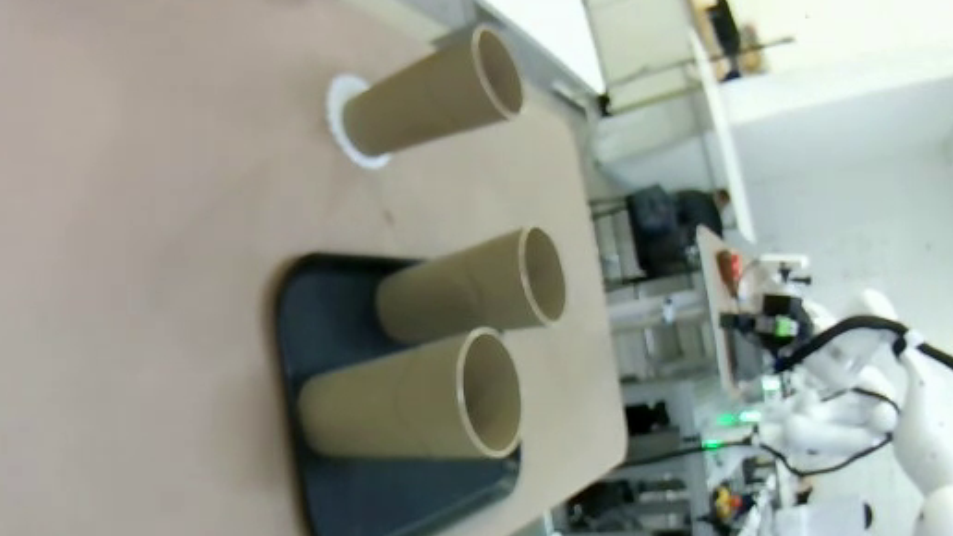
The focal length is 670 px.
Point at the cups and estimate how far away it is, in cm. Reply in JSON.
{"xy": [409, 403], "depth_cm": 43.6}
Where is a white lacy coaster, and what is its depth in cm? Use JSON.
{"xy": [338, 97], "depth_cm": 61.0}
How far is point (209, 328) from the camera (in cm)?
45.2
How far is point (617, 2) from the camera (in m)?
3.990
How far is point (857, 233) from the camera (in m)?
4.135
